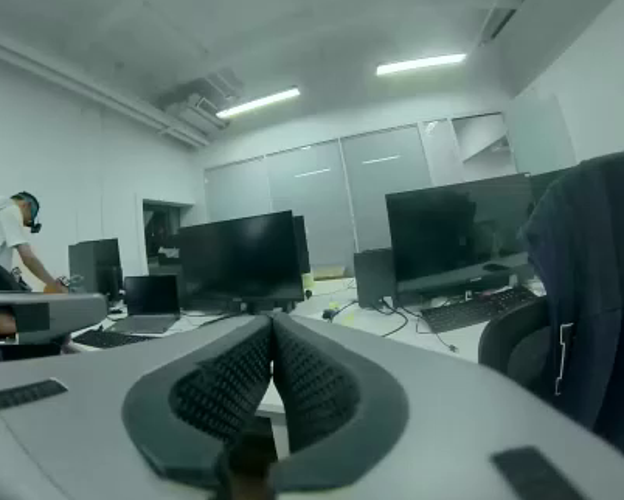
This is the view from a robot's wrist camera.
Depth to the spot at column 291, row 407, please.
[A] 0.10 meters
[B] 0.06 meters
=> A
Is the spot at column 469, row 48 nearer the camera than the spot at column 128, row 16 is?
[A] No
[B] Yes
=> A
The spot at column 438, row 348 or the spot at column 469, row 148: which one is nearer the camera?
[A] the spot at column 438, row 348
[B] the spot at column 469, row 148
=> A
